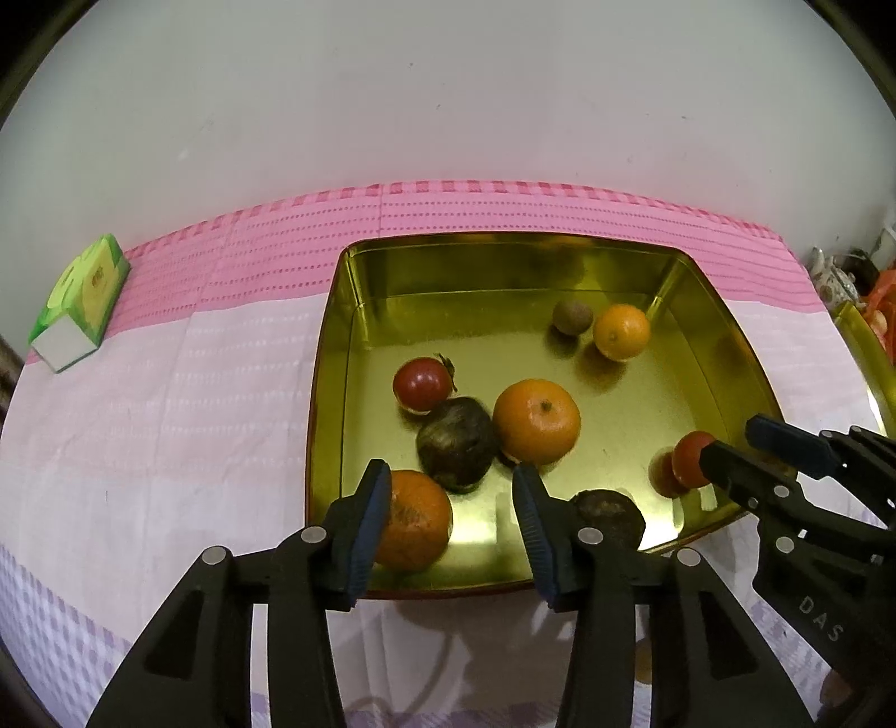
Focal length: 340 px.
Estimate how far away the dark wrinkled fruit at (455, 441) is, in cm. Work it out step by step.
True span ≈ 3.5 cm
Opposite edges: (425, 418), (489, 466)
Span in pixels = √((489 − 425)² + (466 − 418)²) = 80 px
Depth = focal length × true span ÷ span in pixels = 340 × 3.5 ÷ 80 = 14.9 cm
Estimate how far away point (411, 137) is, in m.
0.270
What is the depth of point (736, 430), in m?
0.162
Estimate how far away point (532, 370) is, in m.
0.195
